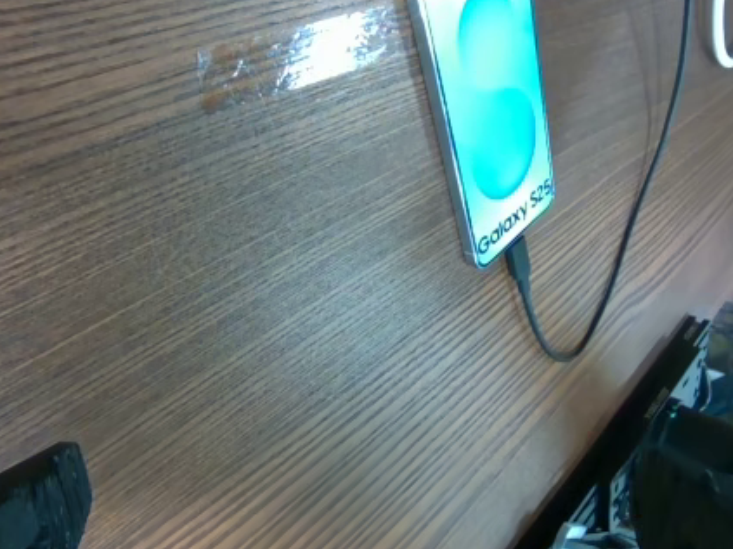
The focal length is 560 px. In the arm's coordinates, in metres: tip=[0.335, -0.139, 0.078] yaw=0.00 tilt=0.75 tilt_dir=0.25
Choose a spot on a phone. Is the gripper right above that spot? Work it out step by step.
Phone: pixel (472, 6)
Going straight down, the gripper lands at: (142, 318)
Error right in the image ≈ 0.139 m
Error up in the image ≈ 0.099 m
Image right, in the arm's axes = (cos(yaw), sin(yaw)) = (cos(0.00), sin(0.00)) = (1.000, 0.000)
Image up, in the arm's axes = (-sin(yaw), cos(yaw)) = (0.000, 1.000)
Move = error right * image right + error up * image up = 0.139 * (1.000, 0.000) + 0.099 * (0.000, 1.000) = (0.139, 0.099) m
Goal = tip + move = (0.335, -0.139) + (0.139, 0.099) = (0.474, -0.040) m
Distance to move = sqrt(0.139^2 + 0.099^2) = 0.171 m
Lined up (within 0.02 m)? 0.171 >= 0.02, so no
